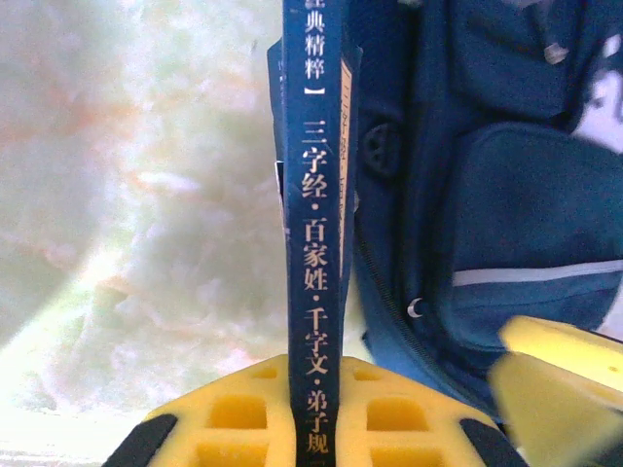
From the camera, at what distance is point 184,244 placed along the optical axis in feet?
0.667

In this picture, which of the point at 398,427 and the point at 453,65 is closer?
the point at 398,427

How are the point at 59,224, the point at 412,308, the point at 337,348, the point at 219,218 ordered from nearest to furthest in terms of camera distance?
the point at 337,348
the point at 59,224
the point at 219,218
the point at 412,308

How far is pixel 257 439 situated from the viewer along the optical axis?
0.194 ft

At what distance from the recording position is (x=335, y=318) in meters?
0.066

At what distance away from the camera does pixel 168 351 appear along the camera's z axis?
0.666ft

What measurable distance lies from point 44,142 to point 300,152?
0.159 m

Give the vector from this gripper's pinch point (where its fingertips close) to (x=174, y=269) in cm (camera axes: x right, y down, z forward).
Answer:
(-7.3, -1.1, 10.6)

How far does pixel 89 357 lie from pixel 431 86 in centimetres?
23.9

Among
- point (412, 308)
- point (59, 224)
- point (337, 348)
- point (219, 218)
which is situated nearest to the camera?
point (337, 348)

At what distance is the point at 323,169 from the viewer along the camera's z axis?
6.1 centimetres

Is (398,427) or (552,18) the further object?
(552,18)

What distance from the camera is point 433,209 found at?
23.9 cm

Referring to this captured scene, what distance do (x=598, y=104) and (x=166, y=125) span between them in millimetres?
331

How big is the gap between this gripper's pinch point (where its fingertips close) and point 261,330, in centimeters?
14.4

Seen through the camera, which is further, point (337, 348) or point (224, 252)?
point (224, 252)

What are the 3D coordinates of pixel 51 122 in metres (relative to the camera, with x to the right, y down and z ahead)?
(-0.115, -0.049, 0.167)

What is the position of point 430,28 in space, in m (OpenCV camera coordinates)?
(0.071, -0.122, 0.226)

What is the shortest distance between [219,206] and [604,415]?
18.4cm

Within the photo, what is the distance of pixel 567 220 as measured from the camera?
11.43 inches

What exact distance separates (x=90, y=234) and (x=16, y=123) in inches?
2.17

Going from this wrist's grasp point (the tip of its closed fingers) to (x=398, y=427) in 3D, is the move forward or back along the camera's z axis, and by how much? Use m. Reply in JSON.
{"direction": "back", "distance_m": 0.024}

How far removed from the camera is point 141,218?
0.626 feet

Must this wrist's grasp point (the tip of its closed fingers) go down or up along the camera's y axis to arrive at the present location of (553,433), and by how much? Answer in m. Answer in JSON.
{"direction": "down", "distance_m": 0.034}

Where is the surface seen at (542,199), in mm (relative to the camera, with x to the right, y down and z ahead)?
(165, -24, 271)

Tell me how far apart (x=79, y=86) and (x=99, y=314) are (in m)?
0.107

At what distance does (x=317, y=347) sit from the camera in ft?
0.216
